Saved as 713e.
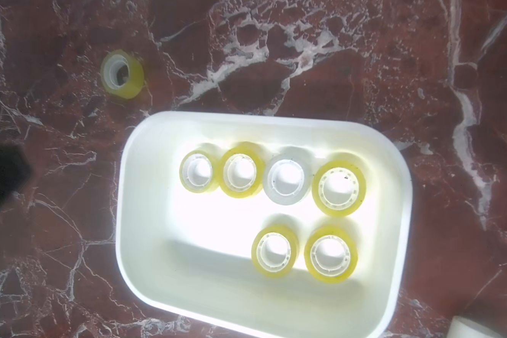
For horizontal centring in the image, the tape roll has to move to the right.
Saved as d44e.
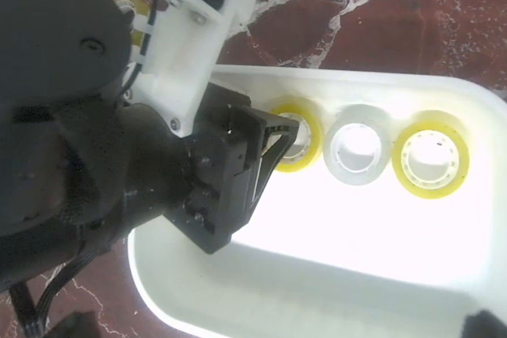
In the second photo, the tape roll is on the right.
